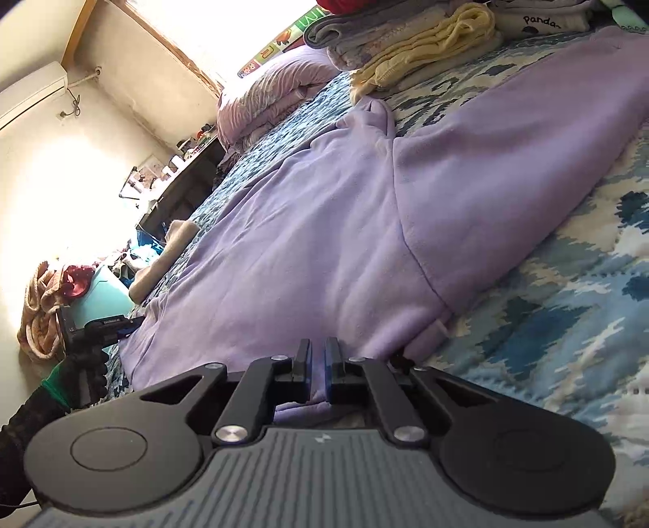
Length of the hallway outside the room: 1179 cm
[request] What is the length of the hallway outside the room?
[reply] 1179 cm
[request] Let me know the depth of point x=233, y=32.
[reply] 142.5 cm
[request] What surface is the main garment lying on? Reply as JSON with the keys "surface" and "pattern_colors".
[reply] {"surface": "bed", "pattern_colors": ["blue", "white"]}
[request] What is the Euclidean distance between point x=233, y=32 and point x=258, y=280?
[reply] 203.6 cm
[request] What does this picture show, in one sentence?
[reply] A gripper's dark jaws are in front of a light purple garment spread out on a patterned bed, with folded clothes stacked behind it and a second gripper at the left.
